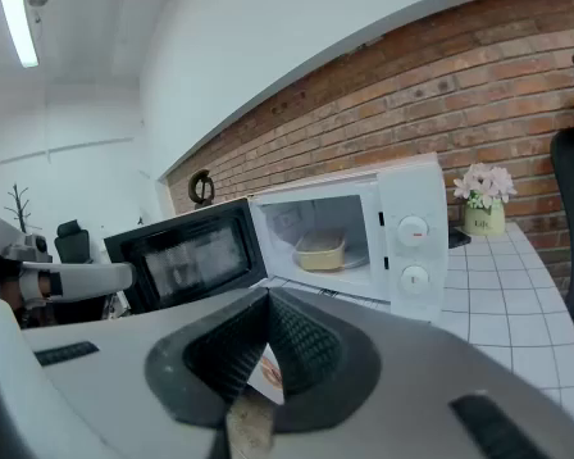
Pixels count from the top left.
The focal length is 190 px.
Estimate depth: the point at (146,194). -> About 246.8cm from the camera.
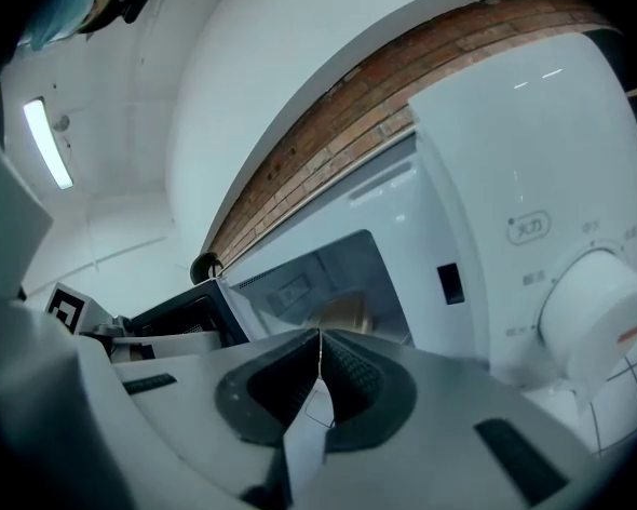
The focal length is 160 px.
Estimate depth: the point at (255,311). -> About 29.9cm from the camera.
